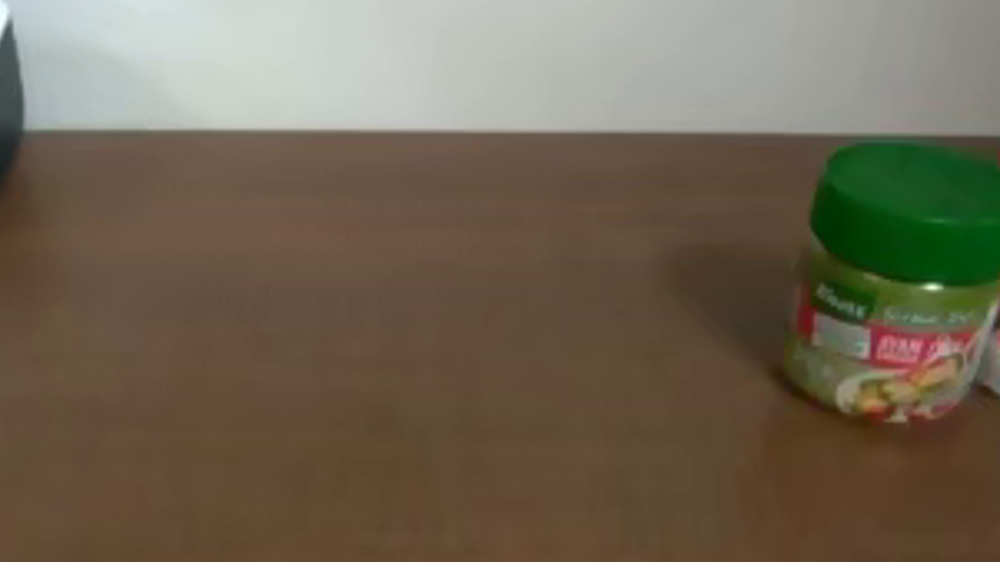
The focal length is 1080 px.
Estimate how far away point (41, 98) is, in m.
0.627
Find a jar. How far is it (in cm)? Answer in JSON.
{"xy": [915, 214], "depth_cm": 34.6}
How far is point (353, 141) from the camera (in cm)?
61.5
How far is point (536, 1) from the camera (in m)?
0.585
